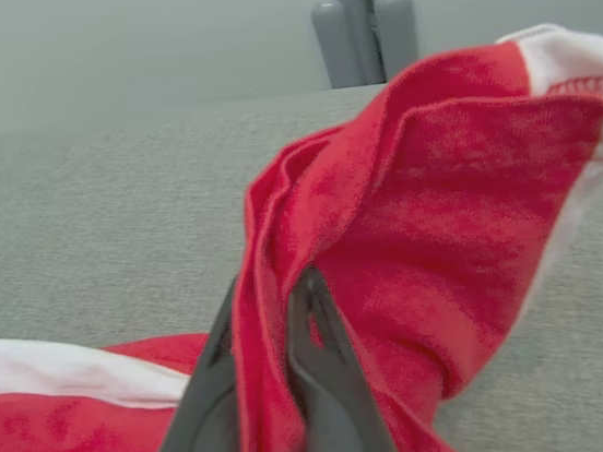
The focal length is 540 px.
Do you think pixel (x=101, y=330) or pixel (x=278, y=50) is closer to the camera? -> I'd say pixel (x=101, y=330).
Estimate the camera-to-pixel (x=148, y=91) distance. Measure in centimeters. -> It's about 75.3 cm away.
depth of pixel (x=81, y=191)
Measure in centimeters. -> About 32.3 cm.
